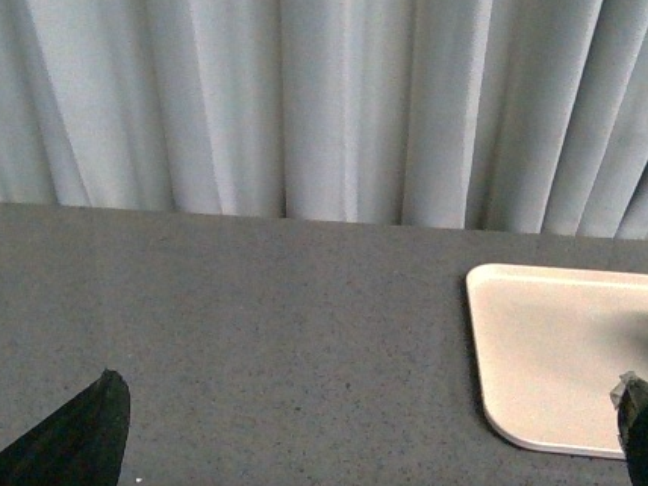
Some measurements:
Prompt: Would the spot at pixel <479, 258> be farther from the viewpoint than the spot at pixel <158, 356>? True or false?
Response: true

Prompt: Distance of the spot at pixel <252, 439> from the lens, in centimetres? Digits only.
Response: 39

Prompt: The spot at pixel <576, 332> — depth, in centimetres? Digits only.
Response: 51

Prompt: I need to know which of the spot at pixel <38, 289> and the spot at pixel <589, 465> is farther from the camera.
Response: spot at pixel <38, 289>

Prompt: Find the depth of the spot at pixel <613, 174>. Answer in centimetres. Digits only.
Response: 62

